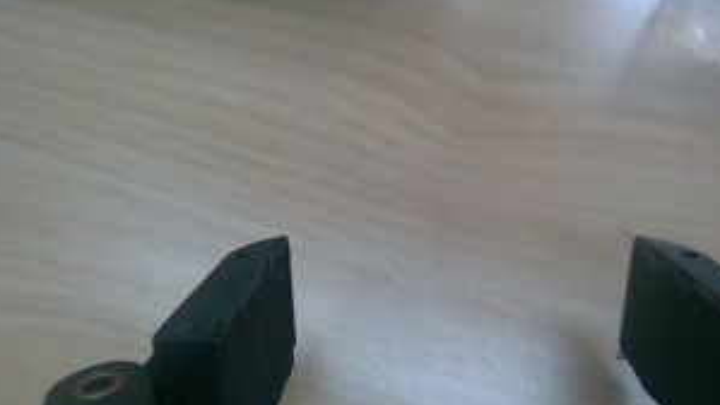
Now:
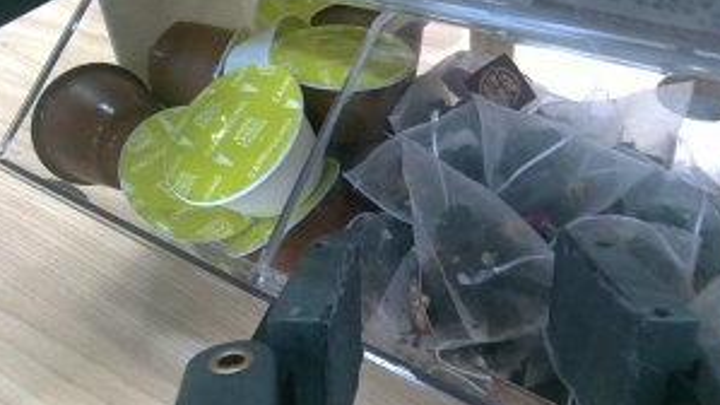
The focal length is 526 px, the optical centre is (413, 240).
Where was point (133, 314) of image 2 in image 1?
out of view
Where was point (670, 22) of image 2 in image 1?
out of view
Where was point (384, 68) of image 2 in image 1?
out of view
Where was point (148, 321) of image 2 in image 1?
out of view
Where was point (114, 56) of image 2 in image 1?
out of view
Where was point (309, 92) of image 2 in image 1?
out of view
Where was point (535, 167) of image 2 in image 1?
out of view
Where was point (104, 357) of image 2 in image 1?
out of view
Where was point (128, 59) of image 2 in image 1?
out of view
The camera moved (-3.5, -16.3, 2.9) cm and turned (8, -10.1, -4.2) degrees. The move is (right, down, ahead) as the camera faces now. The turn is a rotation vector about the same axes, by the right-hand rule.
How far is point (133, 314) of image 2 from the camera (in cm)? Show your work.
Same point in image 1: out of view, so can't triangulate
Estimated depth ≈ 24.0 cm
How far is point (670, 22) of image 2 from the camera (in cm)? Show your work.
Same point in image 1: out of view, so can't triangulate
Estimated depth ≈ 10.2 cm
